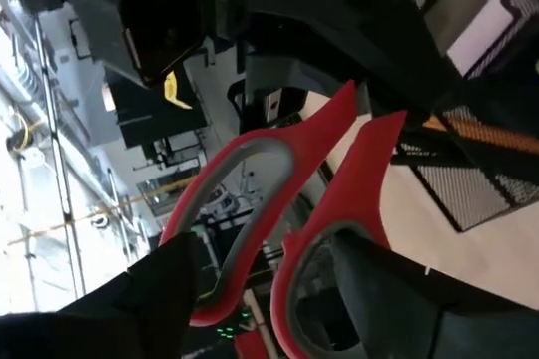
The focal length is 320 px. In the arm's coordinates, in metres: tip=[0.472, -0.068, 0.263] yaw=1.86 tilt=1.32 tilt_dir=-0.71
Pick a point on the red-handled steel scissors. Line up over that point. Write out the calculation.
Red-handled steel scissors: at (346, 210)
Going straight down, the gripper lands at: (263, 239)
Offset right in the image ≈ 0.002 m
Offset up in the image ≈ 0.007 m
Image right, in the arm's axes = (cos(yaw), sin(yaw)) = (cos(1.86), sin(1.86)) = (-0.285, 0.958)
Image up, in the arm's axes = (-sin(yaw), cos(yaw)) = (-0.958, -0.285)
Move = offset right × image right + offset up × image up = 0.002 × (-0.285, 0.958) + 0.007 × (-0.958, -0.285) = (-0.007, 0.000) m
Goal = tip + move = (0.472, -0.068) + (-0.007, 0.000) = (0.465, -0.068) m
Length of the move = √((-0.007)² + 0.000²) = 0.007 m
Lined up already (within 0.02 m)? 0.007 < 0.02, so yes
